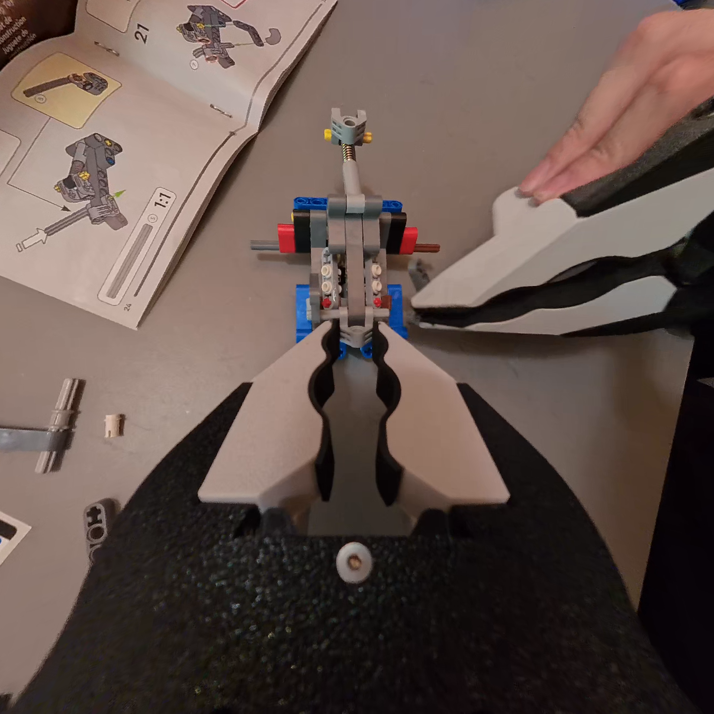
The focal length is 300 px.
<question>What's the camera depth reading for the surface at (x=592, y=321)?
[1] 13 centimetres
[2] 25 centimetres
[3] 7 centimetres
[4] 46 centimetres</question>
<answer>1</answer>
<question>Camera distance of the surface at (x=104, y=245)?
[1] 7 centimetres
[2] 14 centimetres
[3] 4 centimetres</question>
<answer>2</answer>
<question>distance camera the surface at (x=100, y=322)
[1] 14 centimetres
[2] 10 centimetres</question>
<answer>1</answer>
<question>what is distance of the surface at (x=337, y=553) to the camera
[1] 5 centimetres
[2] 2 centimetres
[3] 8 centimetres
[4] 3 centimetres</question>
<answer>1</answer>
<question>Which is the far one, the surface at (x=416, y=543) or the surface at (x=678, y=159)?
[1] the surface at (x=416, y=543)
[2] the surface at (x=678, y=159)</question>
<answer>2</answer>
